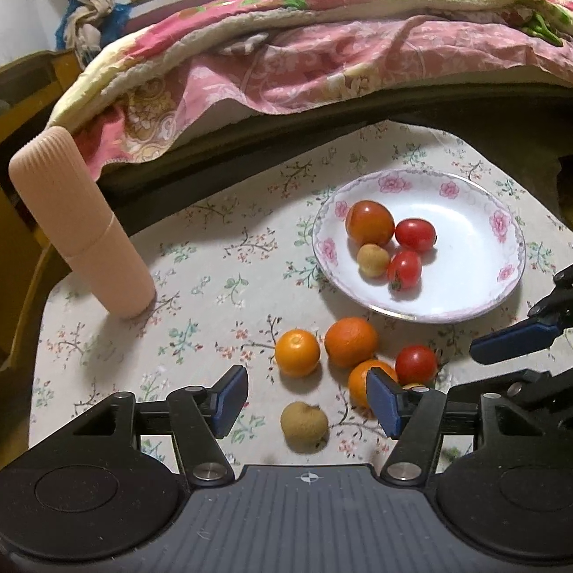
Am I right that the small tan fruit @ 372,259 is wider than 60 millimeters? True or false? false
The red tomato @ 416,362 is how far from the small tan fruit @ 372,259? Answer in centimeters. approx. 9.1 centimeters
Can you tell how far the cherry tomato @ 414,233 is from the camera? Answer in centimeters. approx. 25.9 centimeters
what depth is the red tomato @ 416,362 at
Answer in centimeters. approx. 20.2 centimeters
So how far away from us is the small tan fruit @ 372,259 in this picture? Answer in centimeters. approx. 25.4 centimeters
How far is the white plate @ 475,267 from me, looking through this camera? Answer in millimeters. approx. 257 millimeters
